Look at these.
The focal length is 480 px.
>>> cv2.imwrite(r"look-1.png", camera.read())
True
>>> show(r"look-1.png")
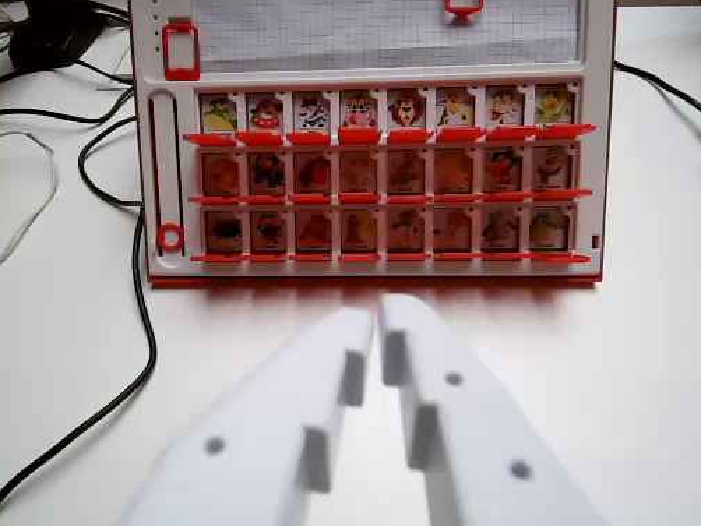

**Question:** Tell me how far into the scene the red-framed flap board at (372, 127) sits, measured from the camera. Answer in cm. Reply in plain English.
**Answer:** The distance from the camera to the red-framed flap board at (372, 127) comes out to 29.7 cm.

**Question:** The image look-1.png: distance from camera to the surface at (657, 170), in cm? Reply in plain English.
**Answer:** Along the camera's viewing axis, the surface at (657, 170) is 40.1 cm out.

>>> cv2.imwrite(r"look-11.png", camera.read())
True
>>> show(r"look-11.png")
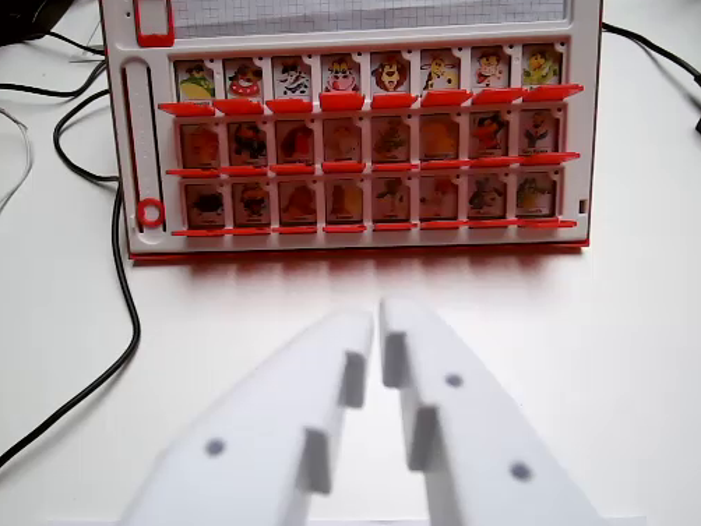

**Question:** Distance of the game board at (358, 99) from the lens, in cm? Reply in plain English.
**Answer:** The picture puts the game board at (358, 99) at a depth of 29.4 cm.

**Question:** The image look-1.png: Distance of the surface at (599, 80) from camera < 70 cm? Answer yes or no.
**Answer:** yes

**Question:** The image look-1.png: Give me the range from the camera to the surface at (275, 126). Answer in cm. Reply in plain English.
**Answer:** The surface at (275, 126) lies at roughly 32.4 cm from the camera.

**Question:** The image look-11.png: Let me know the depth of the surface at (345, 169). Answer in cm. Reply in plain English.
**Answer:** The surface at (345, 169) has a depth from the camera of 30.9 cm.

